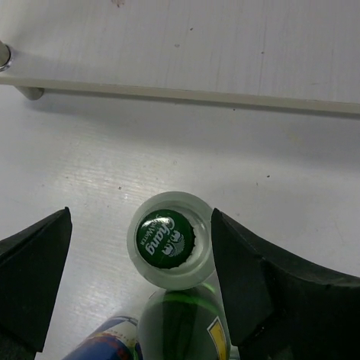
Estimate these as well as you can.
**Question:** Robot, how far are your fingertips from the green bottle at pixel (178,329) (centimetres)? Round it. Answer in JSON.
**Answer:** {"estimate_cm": 7}

